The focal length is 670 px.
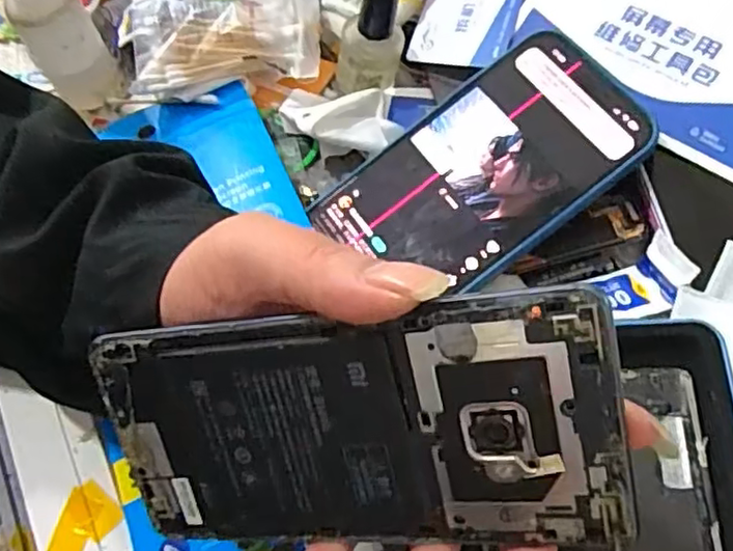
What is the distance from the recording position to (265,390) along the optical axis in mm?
197

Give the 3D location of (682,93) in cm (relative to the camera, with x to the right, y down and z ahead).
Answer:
(14.3, -8.2, 30.3)

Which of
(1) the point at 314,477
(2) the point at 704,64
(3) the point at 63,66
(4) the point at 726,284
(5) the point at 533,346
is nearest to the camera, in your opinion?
(5) the point at 533,346

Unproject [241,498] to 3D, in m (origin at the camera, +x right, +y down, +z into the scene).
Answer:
(-0.040, 0.071, 0.216)

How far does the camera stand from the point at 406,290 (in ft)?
0.536

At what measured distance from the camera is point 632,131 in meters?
0.294

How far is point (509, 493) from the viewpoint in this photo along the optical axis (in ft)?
0.612

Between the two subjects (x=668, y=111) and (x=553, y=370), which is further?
(x=668, y=111)

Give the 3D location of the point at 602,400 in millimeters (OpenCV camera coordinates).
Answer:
(59, 31, 169)

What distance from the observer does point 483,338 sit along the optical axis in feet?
0.564

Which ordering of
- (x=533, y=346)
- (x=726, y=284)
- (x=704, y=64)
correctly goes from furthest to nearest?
(x=704, y=64)
(x=726, y=284)
(x=533, y=346)

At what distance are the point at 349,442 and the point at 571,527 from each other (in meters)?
0.065

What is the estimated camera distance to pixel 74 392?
254 mm

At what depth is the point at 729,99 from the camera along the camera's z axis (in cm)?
29.6

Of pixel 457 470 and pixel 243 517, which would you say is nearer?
pixel 457 470

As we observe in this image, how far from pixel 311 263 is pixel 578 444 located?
8.4 centimetres

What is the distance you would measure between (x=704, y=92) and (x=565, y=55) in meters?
0.063

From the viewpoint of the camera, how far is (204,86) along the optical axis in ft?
1.157

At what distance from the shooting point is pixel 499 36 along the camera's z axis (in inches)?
13.35

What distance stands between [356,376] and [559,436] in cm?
5.6

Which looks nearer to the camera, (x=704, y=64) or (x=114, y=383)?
(x=114, y=383)

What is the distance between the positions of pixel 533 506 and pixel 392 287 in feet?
0.247

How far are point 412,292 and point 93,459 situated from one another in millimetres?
185
